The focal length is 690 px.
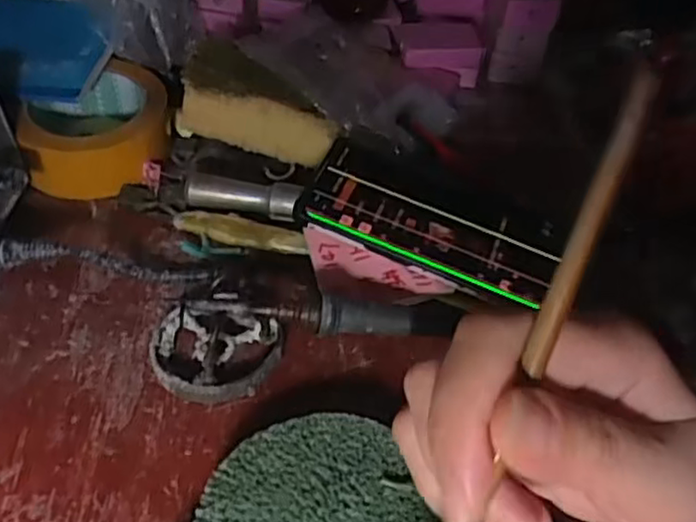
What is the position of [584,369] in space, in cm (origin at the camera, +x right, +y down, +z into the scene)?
(6.2, 2.8, 18.2)

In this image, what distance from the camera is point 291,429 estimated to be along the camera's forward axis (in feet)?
1.03

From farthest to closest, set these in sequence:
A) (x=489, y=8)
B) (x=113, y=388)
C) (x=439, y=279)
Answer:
(x=489, y=8), (x=439, y=279), (x=113, y=388)

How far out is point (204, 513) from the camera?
0.28 meters

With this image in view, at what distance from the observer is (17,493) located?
311 mm

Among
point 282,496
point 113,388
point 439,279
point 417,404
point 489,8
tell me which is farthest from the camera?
point 489,8

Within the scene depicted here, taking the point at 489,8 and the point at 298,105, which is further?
the point at 489,8

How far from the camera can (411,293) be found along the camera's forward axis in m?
0.40

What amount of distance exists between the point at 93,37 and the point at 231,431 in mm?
309

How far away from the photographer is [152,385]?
1.168ft

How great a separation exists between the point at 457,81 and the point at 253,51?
0.21 meters

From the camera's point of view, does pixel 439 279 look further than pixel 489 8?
No

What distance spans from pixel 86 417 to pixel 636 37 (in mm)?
2514

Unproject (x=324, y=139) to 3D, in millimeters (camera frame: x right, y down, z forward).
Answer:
(-16, -85, 474)

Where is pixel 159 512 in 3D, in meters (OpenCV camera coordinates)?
(-0.083, 0.110, 0.308)

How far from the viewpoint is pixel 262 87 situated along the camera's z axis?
46.4 centimetres

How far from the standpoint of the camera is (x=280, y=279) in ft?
1.37

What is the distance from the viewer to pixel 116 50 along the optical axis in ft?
1.60

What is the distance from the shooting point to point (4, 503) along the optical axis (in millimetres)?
307

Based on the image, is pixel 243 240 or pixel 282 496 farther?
pixel 243 240

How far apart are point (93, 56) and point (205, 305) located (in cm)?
24.7

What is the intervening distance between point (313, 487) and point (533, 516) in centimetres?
13.1
